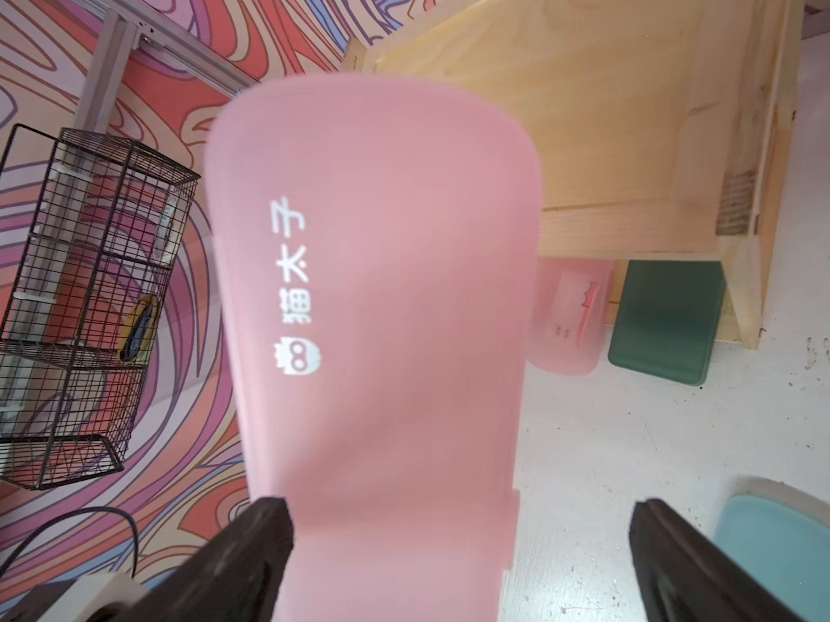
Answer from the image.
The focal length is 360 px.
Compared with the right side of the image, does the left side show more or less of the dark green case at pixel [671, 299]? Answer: Less.
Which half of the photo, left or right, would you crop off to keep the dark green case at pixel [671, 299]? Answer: Left.
